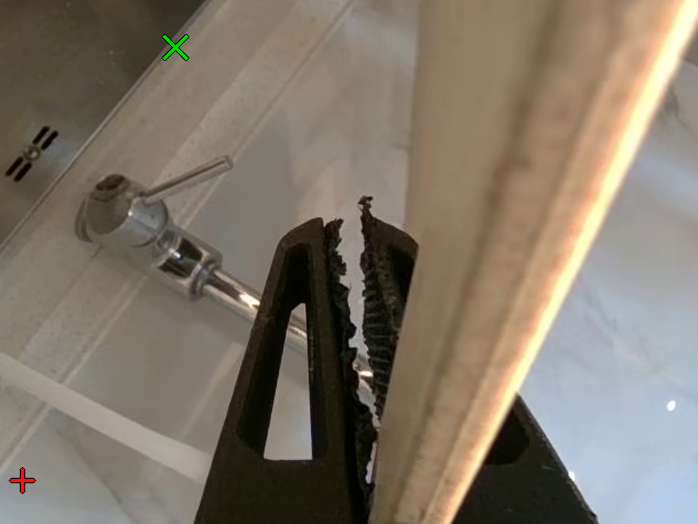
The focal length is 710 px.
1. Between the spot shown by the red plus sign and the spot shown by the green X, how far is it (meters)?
0.364 m
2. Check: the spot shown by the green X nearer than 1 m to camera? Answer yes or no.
Yes
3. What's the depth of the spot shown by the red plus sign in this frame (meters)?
0.545 m
